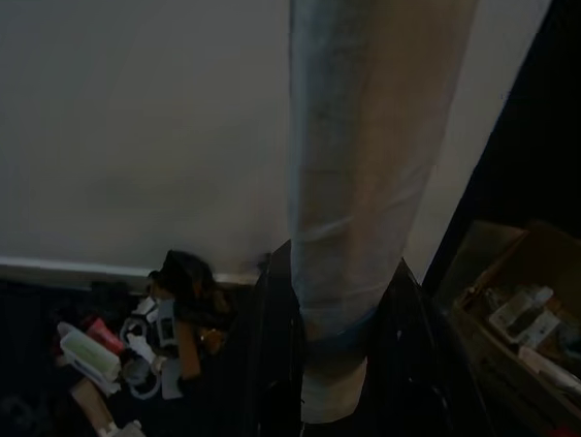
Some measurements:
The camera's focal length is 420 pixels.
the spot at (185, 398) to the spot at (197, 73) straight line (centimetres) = 49.1
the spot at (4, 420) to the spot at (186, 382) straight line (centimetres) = 27.2
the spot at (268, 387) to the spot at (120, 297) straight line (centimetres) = 74.1
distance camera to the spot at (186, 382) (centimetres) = 65.1
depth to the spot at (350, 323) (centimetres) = 7.5
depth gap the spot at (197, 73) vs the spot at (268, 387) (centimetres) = 35.5
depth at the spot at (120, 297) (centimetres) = 73.5
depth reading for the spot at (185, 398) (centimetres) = 66.1
